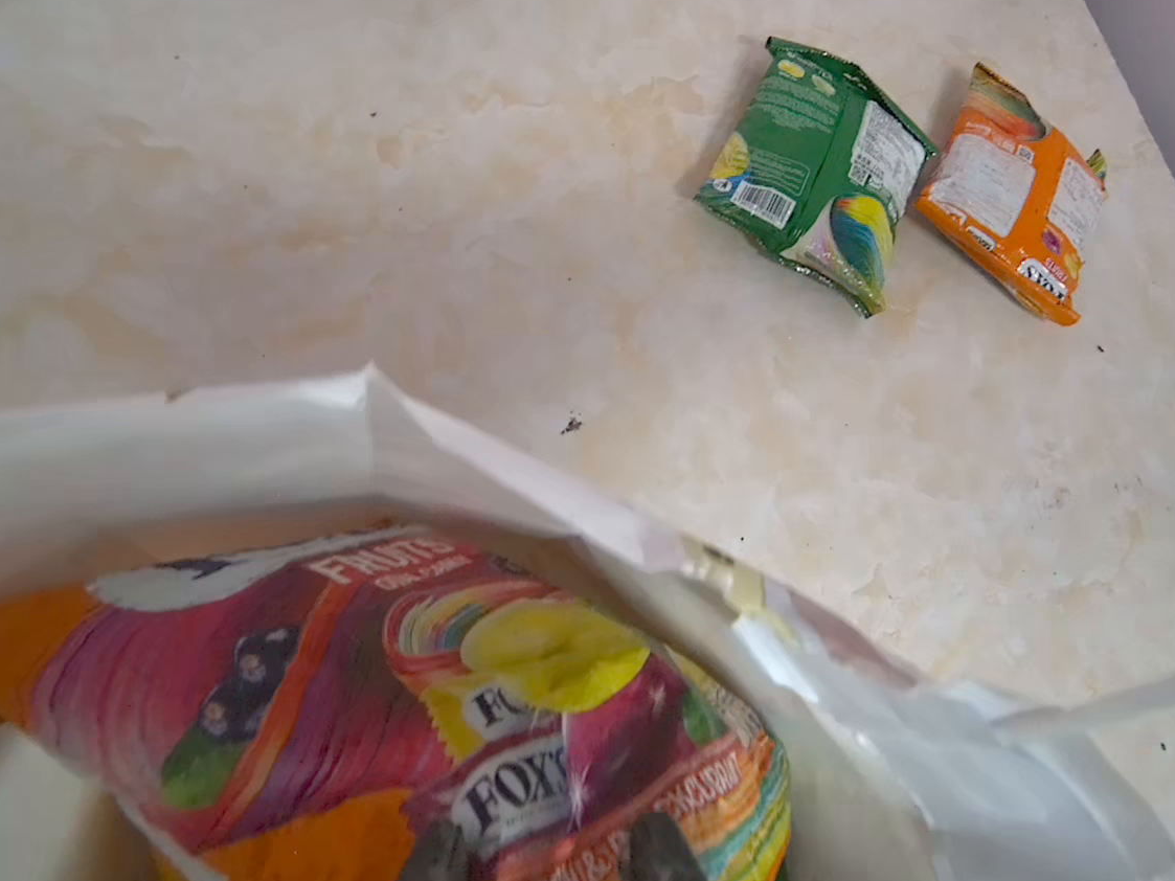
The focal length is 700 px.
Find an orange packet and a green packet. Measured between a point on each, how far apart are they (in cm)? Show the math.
Orange packet: at (1013, 191), depth ≈ 48.1 cm
Green packet: at (814, 173), depth ≈ 43.3 cm
Difference across the image ≈ 15.5 cm
Depth difference = 48.1 − 43.3 = 4.8 cm
Distance = √(difference across the image² + depth difference²) = √(15.5² + 4.8²) = 16.2 cm
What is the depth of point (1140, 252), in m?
0.540
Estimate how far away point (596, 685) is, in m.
0.118
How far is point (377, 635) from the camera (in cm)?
12.0
